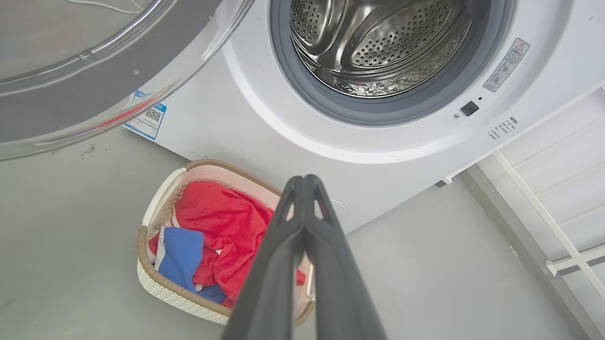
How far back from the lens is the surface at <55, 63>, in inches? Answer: In camera coordinates, the surface at <55, 63> has a depth of 9.0 inches.
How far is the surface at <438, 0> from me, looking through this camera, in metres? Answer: From the lens, the surface at <438, 0> is about 0.658 metres away.
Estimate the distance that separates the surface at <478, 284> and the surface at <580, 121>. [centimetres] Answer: Straight-line distance, the surface at <478, 284> to the surface at <580, 121>: 103.0 centimetres.
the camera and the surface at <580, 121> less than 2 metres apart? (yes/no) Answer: Yes
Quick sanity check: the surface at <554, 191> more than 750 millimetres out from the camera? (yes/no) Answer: Yes
